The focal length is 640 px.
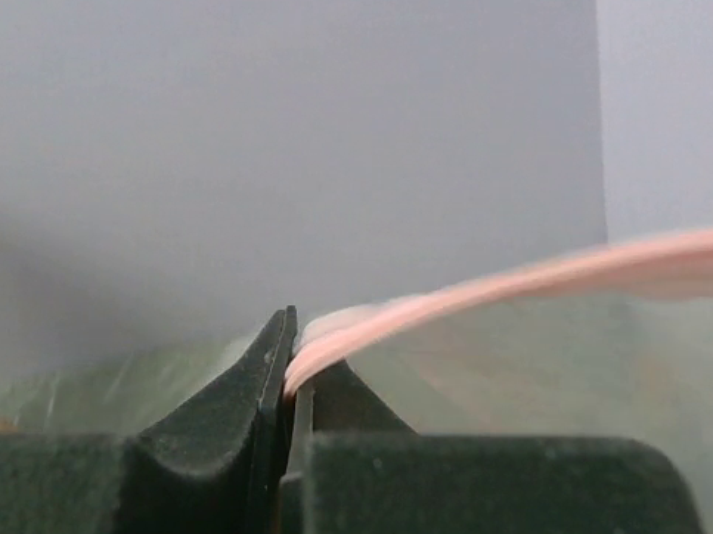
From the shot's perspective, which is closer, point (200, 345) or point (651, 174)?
point (651, 174)

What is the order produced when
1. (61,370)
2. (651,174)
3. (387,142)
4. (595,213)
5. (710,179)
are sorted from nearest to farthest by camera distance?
(710,179), (651,174), (387,142), (595,213), (61,370)

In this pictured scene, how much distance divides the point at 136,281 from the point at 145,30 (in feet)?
0.853

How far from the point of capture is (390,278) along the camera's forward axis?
629 mm

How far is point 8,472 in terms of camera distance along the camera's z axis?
0.032 meters

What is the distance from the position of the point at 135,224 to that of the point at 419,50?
294 mm

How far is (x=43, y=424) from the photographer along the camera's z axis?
65.1 centimetres

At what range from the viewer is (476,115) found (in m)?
0.513

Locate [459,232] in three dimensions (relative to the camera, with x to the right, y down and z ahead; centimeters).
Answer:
(9.4, -3.2, 59.3)

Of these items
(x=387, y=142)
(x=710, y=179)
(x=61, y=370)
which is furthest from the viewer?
(x=61, y=370)

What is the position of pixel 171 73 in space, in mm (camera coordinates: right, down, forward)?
(-140, -147, 474)

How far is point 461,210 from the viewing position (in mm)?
577

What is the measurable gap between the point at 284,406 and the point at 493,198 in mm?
503

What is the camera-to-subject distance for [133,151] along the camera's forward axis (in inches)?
20.42

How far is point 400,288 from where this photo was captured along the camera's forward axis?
64.0cm

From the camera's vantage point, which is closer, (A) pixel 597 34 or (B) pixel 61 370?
(A) pixel 597 34

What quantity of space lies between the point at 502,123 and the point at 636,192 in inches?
4.55

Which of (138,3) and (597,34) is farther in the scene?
(597,34)

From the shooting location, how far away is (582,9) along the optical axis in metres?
0.458

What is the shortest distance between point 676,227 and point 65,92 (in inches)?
17.54

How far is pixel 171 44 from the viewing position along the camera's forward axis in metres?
0.460

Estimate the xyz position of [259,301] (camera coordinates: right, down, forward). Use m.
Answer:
(-0.100, 0.035, 0.647)

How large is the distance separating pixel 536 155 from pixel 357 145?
0.493 ft
